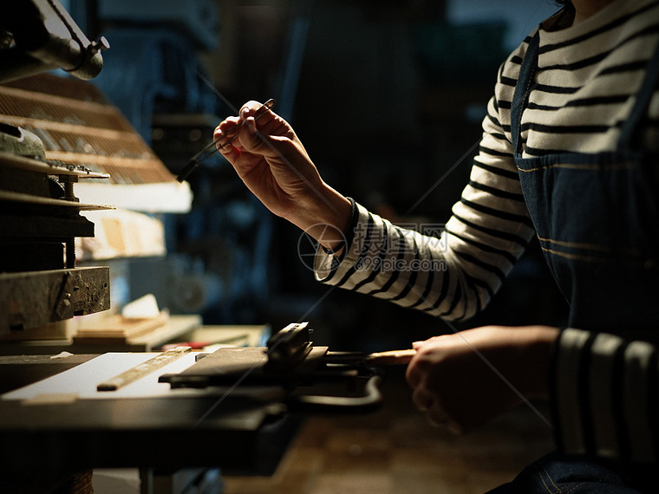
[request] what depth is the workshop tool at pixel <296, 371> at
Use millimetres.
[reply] 799
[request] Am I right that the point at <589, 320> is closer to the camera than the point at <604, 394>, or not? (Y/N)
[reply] N
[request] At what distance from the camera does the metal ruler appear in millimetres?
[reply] 876
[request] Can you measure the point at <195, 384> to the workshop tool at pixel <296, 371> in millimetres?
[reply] 115
